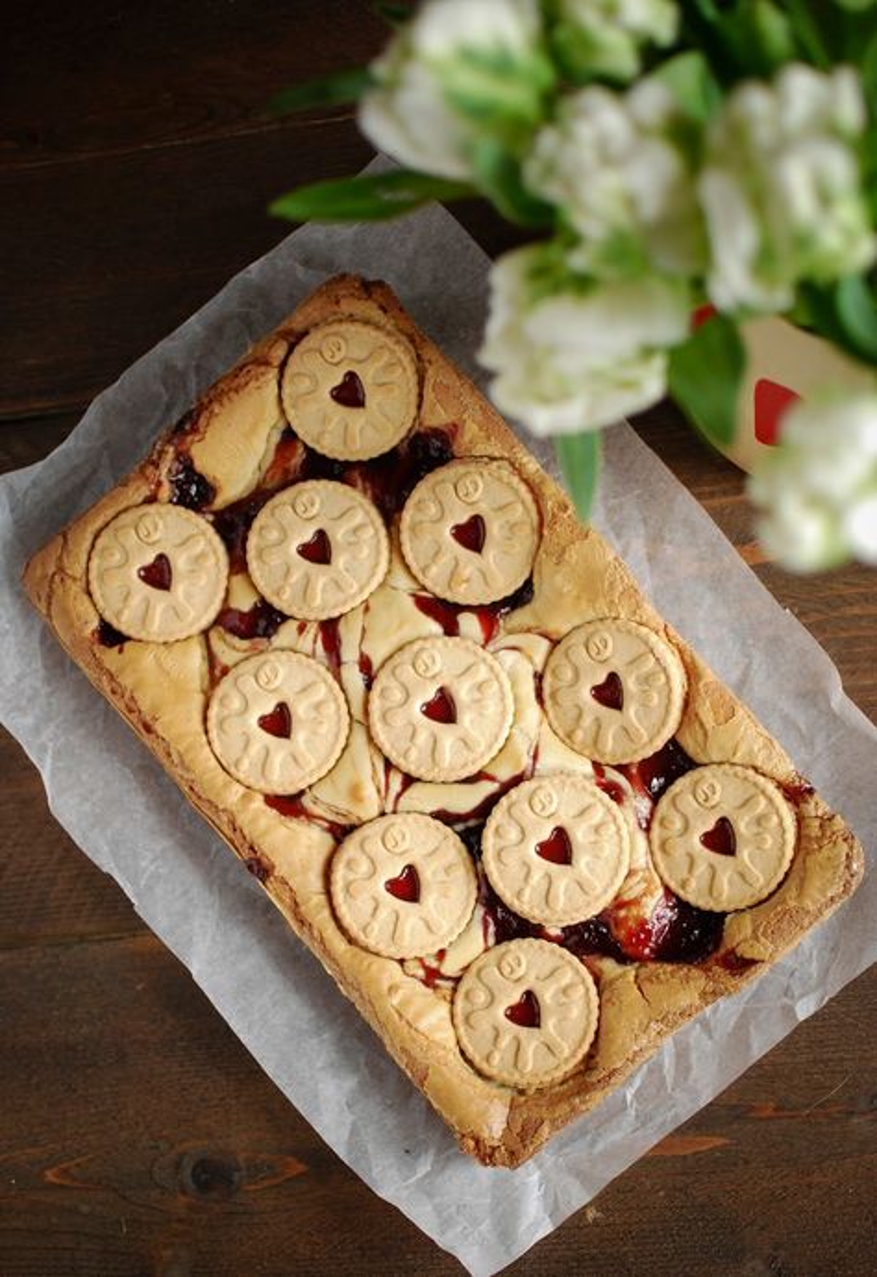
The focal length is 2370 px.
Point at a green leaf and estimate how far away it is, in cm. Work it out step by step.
Position in the image: (367, 197)
Edges: (269, 208), (470, 187)
Size in the image = sqrt((470 - 269)**2 + (208 - 187)**2) = 202 px
True size ~ 6.4 cm
Distance from the camera = focal length * true size / size in the image = 2370 * 6.4 / 202 = 75.1 cm
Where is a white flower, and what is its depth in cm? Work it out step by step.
Position in the image: (578, 341)
Edges: (485, 337), (681, 339)
Size in the image = sqrt((681 - 485)**2 + (339 - 337)**2) = 196 px
True size ~ 5.6 cm
Distance from the camera = focal length * true size / size in the image = 2370 * 5.6 / 196 = 67.7 cm
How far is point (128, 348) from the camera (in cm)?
106.2
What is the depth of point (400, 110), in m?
0.659
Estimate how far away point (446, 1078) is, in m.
0.972
